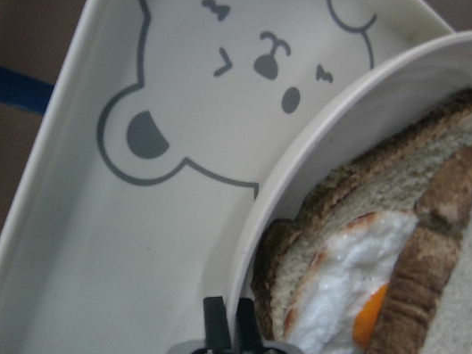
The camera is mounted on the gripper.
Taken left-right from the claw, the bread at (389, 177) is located 7.0 cm right.
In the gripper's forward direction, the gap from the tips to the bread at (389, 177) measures 2.3 cm.
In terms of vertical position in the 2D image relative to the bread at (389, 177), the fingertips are further down.
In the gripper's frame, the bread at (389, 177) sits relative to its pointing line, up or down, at 5.5 cm up.
